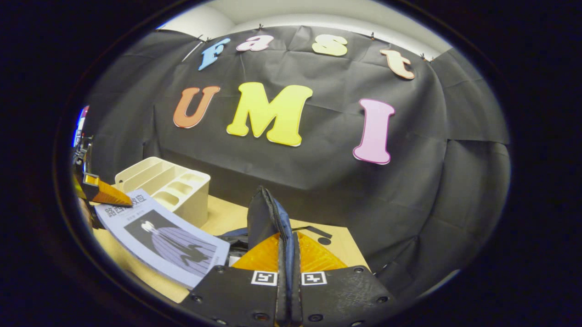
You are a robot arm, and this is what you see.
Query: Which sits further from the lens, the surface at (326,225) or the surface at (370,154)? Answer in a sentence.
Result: Seen from the camera, of the surface at (370,154) and the surface at (326,225) the further one is the surface at (326,225).
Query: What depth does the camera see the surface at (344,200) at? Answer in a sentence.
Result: The distance between the lens and the surface at (344,200) is 22.8 inches.
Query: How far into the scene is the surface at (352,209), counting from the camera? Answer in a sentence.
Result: The z-distance from the camera to the surface at (352,209) is 22.8 inches.
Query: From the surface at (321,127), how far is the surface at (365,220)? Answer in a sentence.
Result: The direct distance between the surface at (321,127) and the surface at (365,220) works out to 19.3 inches.
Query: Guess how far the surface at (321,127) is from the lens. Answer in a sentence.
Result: The range from the camera to the surface at (321,127) is 22.6 inches.
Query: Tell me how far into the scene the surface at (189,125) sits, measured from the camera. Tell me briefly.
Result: The surface at (189,125) is at a depth of 26.4 inches.
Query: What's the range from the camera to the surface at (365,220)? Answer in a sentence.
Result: The surface at (365,220) appears at a camera distance of 22.3 inches.
